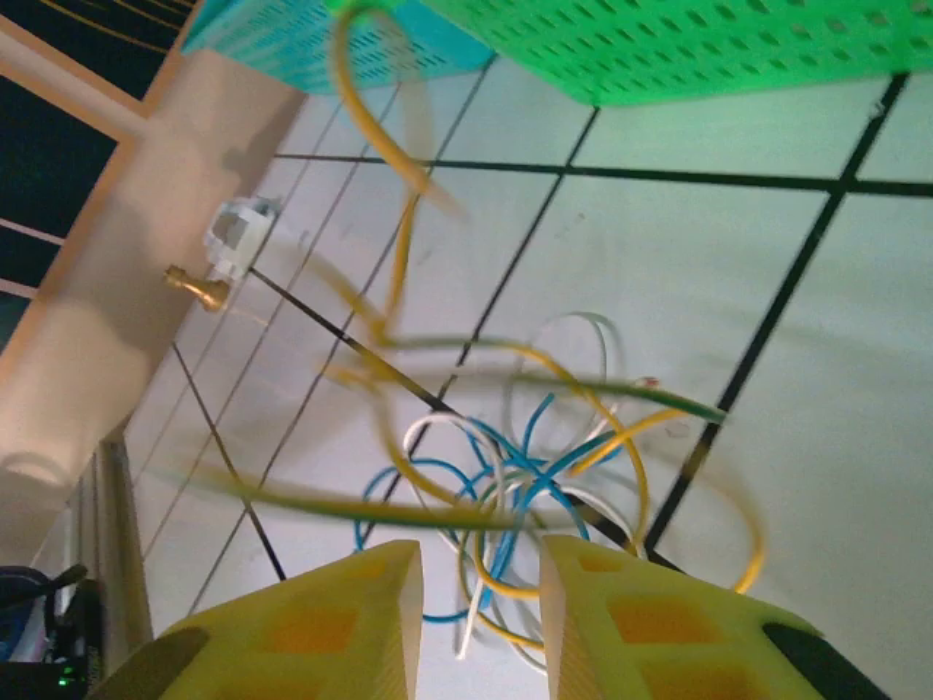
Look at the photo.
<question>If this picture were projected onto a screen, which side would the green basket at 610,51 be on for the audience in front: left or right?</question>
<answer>right</answer>
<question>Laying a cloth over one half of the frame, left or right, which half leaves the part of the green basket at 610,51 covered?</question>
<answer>right</answer>
